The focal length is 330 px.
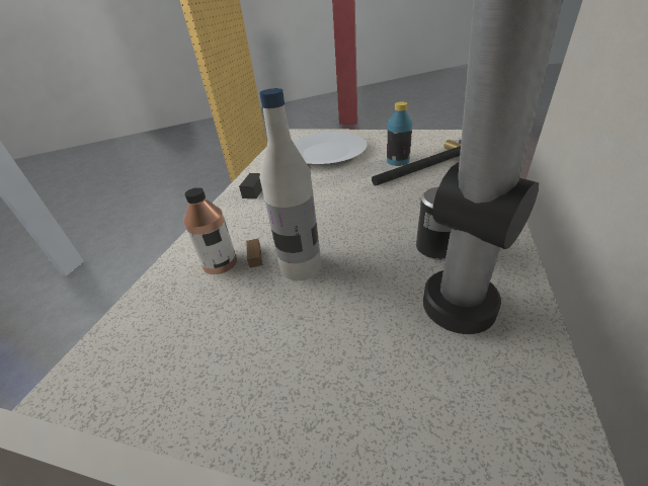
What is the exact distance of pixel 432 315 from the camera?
48.0cm

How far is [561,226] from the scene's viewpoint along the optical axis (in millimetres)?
827

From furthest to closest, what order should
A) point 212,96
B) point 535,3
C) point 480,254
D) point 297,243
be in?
point 212,96 > point 297,243 > point 480,254 > point 535,3

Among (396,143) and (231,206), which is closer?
(231,206)

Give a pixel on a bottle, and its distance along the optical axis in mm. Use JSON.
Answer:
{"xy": [289, 194], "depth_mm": 477}

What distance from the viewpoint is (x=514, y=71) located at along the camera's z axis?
10.33 inches

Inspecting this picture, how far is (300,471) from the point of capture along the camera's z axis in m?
0.352

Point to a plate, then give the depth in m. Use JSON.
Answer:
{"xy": [329, 147], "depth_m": 1.034}

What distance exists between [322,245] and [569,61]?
82.9 cm

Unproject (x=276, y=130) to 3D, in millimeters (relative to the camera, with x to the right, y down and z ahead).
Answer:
(-63, -150, 442)

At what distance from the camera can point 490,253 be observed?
403 millimetres

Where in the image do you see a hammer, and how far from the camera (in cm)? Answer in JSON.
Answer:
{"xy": [419, 164], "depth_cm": 85.0}

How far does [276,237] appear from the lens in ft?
1.758

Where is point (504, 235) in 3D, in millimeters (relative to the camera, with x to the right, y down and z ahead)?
(191, -8, 351)

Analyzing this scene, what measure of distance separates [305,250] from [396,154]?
1.554 feet

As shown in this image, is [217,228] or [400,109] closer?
[217,228]

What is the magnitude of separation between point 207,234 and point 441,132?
0.837 metres

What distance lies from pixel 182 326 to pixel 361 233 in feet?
1.204

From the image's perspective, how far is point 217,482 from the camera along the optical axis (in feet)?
0.616

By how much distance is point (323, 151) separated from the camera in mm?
1012
